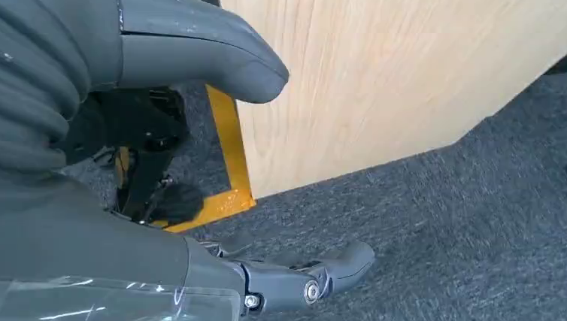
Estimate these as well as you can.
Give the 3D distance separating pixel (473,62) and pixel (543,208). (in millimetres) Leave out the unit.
519
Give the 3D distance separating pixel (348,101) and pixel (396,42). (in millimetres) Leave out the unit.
114
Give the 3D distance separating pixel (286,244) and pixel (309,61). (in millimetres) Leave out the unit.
467
